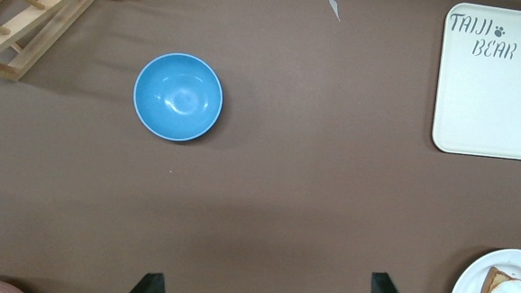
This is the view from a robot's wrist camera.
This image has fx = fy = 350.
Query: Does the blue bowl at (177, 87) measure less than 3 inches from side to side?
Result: No.
